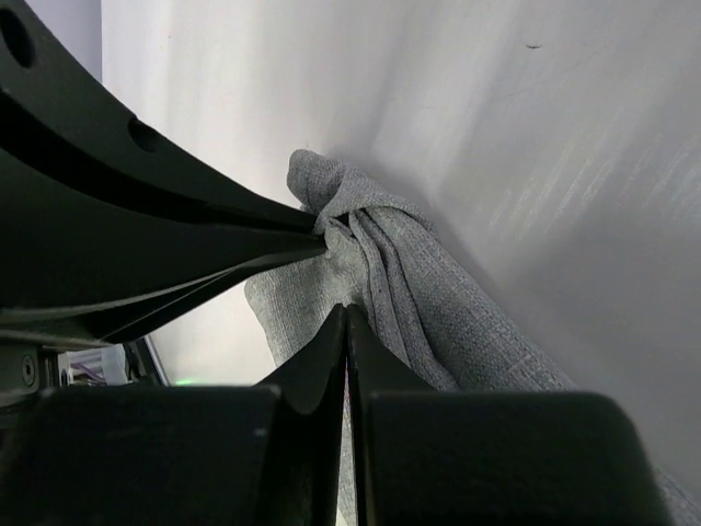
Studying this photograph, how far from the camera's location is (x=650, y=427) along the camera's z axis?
3.51 inches

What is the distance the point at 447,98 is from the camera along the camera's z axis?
12.0 cm

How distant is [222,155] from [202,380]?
177 millimetres

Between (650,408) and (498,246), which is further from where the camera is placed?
(498,246)

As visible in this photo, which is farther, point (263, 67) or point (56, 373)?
point (263, 67)

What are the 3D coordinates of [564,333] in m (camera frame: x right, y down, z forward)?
(0.051, 0.017, 0.101)

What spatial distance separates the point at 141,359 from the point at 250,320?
27.9cm

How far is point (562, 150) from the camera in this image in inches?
3.81

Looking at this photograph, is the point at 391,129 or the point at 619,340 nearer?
the point at 619,340

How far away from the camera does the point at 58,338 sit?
9.2 centimetres

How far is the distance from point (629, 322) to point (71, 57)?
120mm

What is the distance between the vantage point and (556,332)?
0.103 m

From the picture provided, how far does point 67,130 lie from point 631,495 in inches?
3.41

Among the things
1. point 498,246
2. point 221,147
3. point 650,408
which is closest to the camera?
point 650,408

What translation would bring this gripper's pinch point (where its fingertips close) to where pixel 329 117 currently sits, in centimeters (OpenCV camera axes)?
(-0.6, -7.3, 1.4)

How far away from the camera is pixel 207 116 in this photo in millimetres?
257

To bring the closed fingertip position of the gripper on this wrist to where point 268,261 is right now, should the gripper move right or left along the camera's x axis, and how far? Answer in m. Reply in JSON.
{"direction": "left", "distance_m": 0.023}

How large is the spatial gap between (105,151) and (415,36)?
0.092 m

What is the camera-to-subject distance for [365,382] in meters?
0.081

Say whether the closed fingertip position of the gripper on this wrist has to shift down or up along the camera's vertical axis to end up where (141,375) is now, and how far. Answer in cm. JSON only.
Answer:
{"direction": "down", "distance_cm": 10.2}

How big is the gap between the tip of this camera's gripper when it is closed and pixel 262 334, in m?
0.096

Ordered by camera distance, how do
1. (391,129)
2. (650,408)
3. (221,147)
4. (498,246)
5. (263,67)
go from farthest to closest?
(221,147), (263,67), (391,129), (498,246), (650,408)

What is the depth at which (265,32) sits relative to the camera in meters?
0.192

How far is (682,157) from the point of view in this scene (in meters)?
0.079

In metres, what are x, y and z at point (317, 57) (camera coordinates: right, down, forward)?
(-0.014, -0.079, 0.164)

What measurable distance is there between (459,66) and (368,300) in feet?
0.234

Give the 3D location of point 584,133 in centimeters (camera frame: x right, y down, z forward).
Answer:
(5.1, -2.8, 9.3)
